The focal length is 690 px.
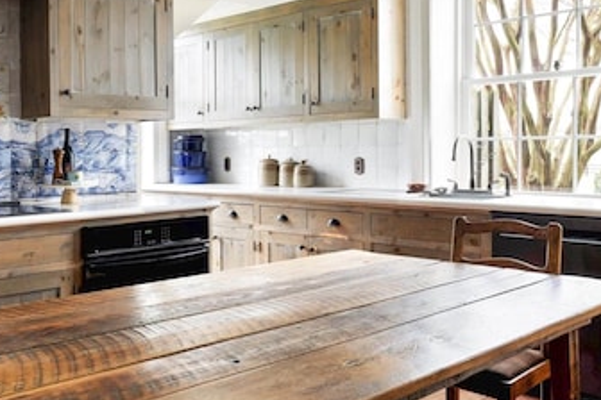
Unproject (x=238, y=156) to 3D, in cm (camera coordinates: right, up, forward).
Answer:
(-50, 35, 546)

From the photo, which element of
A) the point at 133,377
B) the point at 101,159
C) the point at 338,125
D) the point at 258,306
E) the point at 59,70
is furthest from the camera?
the point at 338,125

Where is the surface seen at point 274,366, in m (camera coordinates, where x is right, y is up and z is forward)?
(-0.05, -0.31, 1.30)

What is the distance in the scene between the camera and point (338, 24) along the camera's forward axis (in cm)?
433

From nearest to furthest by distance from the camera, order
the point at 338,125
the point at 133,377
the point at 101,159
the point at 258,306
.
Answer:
the point at 133,377, the point at 258,306, the point at 101,159, the point at 338,125

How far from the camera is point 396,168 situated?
14.8ft

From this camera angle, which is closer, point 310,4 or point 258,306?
point 258,306

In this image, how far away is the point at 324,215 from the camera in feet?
13.3

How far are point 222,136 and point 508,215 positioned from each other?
2.73m

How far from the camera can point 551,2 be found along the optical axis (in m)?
4.08

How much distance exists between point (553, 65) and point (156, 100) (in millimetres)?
2228

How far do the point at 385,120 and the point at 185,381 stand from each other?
3.43m

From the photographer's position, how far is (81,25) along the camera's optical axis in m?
3.34

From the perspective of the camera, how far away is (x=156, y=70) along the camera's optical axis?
3.71 m

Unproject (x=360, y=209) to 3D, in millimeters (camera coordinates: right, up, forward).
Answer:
(319, -51, 3906)

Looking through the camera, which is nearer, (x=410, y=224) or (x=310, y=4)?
(x=410, y=224)

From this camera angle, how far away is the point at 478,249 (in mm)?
3568

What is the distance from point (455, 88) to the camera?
4450 millimetres

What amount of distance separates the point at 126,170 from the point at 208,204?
731mm

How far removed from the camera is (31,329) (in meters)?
1.49

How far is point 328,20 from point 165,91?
4.04ft

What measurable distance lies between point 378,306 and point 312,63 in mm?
2892

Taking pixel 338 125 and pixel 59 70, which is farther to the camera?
pixel 338 125
